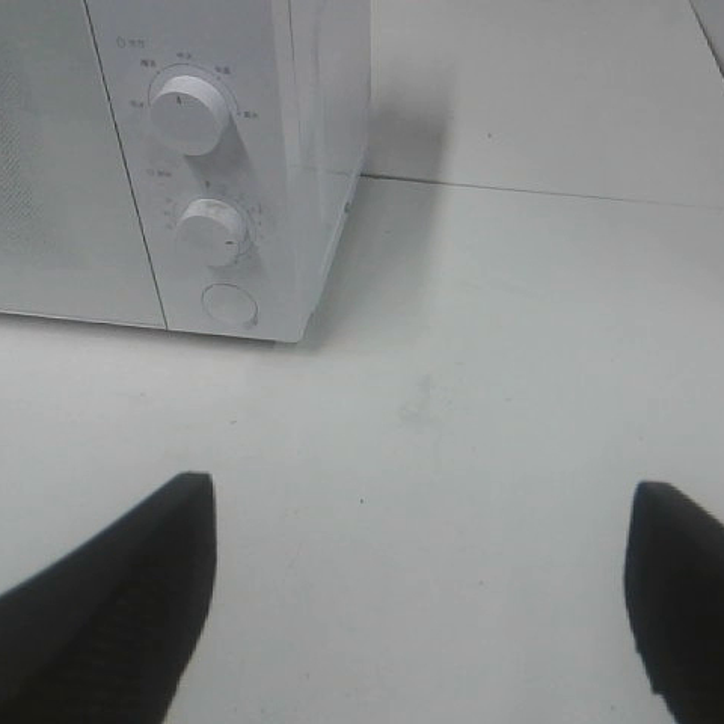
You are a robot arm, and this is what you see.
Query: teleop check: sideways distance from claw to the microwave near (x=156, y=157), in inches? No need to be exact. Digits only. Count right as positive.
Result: -6
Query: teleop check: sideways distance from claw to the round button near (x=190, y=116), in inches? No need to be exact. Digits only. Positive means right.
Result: -5
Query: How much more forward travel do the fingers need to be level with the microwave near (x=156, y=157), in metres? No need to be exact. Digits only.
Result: 0.33
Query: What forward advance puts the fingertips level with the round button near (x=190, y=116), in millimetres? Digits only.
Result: 302
